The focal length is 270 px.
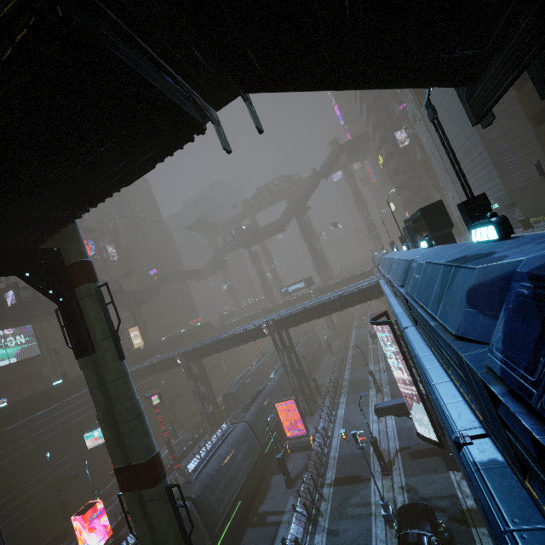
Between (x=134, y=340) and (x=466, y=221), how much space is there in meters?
71.4

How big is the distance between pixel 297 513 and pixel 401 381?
18738mm

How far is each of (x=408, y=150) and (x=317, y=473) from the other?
158ft

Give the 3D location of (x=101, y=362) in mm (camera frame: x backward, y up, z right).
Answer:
(-11852, -3907, -7426)

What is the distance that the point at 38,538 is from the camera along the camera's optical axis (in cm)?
2742

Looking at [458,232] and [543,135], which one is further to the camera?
[458,232]

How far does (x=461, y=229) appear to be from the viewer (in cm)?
3784

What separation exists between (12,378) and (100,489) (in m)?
20.3

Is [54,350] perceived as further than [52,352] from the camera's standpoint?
No

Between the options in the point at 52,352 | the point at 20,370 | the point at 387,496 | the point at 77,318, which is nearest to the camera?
the point at 77,318

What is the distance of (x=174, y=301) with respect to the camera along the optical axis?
72.3m

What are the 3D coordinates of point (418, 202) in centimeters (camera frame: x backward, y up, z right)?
(-4619, 1191, 2475)

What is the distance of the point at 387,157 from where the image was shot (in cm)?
5006

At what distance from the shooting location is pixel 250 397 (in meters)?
41.1

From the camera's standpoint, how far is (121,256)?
66812mm

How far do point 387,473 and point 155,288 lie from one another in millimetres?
49478

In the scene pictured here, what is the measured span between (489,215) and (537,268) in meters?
3.26

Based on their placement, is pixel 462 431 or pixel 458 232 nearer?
pixel 462 431

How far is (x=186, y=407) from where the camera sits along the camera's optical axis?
50.3 m

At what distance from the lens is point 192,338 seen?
2318 inches

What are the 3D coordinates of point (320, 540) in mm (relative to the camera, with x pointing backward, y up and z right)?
(-16266, -15986, 2872)

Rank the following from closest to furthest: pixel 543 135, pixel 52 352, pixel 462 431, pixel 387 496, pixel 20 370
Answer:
1. pixel 462 431
2. pixel 387 496
3. pixel 543 135
4. pixel 20 370
5. pixel 52 352

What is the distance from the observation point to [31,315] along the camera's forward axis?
3475 centimetres
